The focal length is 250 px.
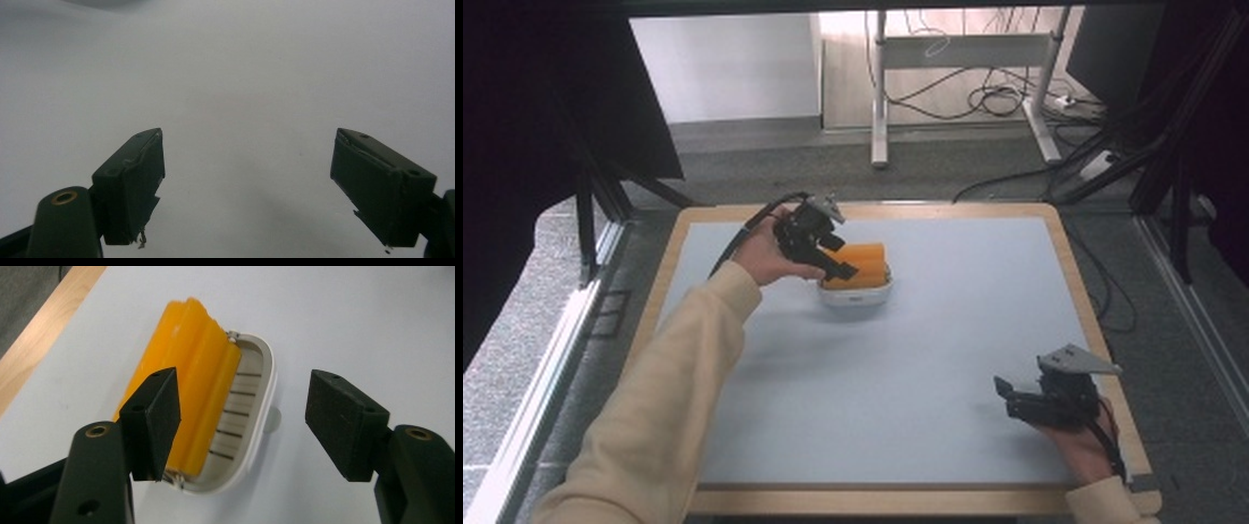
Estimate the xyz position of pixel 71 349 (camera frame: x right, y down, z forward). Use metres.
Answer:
(-0.165, -0.048, 0.258)

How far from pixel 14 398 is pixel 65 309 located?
11.6cm

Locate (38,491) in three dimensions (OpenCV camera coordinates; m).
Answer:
(-0.051, 0.026, 0.066)

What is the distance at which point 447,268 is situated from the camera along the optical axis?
0.908 feet

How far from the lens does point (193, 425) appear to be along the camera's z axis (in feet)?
0.553

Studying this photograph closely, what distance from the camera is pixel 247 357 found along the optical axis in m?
0.190

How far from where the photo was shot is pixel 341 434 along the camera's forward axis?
8.8 cm

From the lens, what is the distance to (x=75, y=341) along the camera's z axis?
0.261 meters

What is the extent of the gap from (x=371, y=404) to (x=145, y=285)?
0.909ft

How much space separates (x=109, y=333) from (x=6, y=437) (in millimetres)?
137

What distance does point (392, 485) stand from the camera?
71mm

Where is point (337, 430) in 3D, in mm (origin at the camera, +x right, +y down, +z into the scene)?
(40, 13, 90)

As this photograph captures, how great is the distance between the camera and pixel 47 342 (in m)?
0.277

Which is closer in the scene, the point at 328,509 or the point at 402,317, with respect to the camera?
the point at 328,509

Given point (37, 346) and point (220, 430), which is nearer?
point (220, 430)

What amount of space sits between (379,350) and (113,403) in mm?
268

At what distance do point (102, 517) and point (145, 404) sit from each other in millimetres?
38

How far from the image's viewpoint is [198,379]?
0.171 metres

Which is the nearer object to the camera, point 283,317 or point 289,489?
point 289,489

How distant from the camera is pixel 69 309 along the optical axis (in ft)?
0.944

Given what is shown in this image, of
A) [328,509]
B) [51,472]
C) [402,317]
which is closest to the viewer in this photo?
[51,472]

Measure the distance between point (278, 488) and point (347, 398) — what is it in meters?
0.147

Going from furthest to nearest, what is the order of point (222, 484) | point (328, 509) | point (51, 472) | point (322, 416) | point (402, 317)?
point (402, 317) → point (328, 509) → point (222, 484) → point (322, 416) → point (51, 472)
